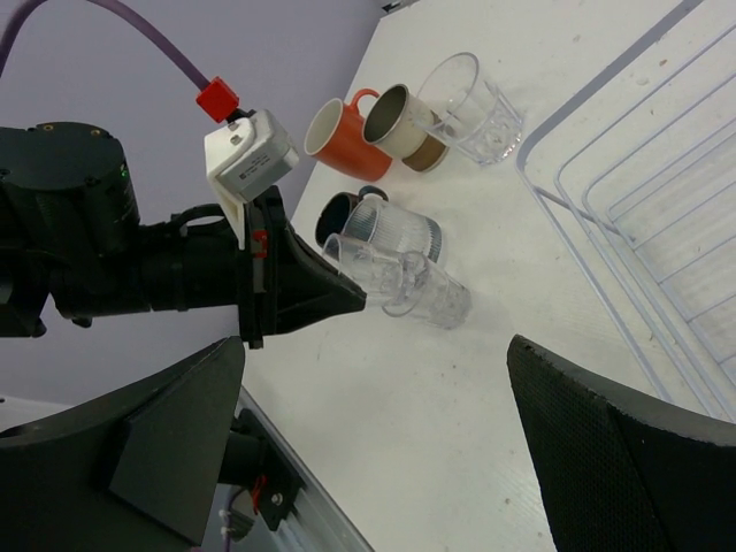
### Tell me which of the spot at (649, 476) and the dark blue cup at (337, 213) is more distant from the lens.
The dark blue cup at (337, 213).

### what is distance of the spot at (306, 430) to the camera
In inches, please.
22.2 inches.

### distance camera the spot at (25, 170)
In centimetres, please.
21.8 centimetres.

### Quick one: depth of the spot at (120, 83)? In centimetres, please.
66.9 centimetres.

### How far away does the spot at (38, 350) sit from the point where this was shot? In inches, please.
26.9 inches.

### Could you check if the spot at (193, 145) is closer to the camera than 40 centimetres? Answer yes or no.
No.

